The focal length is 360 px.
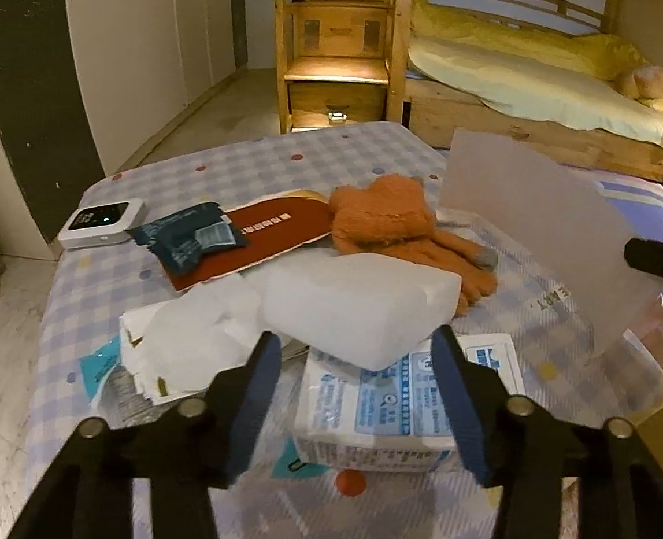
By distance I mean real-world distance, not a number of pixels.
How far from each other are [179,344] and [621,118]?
5.769ft

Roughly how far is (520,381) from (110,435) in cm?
16.4

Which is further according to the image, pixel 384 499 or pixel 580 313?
pixel 580 313

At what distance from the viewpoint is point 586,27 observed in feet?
5.778

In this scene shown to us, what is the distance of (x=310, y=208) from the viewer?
0.967ft

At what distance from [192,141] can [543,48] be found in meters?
2.179

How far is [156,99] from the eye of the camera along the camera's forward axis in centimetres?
133.8

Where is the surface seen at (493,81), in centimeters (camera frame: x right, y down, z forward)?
(59.2, -69.3, 108.0)

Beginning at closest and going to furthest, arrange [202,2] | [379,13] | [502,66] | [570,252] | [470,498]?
[470,498], [570,252], [502,66], [379,13], [202,2]

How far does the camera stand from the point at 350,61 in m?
1.371

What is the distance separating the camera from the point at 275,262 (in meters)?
0.251

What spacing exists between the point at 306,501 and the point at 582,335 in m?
0.212

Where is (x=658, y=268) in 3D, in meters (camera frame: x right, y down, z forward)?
(0.179, 0.002, 0.134)

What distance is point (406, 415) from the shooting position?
0.143m

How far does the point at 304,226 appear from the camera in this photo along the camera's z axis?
0.276m

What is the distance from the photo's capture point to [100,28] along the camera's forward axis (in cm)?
83.4

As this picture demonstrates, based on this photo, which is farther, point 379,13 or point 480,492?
point 379,13

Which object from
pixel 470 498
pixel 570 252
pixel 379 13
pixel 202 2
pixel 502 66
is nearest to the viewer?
pixel 470 498

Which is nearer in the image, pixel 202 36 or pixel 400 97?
pixel 400 97

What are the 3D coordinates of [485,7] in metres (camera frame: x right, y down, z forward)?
(1.091, -1.893, 1.881)

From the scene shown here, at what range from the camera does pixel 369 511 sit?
14.2cm

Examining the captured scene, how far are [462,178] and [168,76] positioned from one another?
1.666 metres

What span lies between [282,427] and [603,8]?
338.2 cm
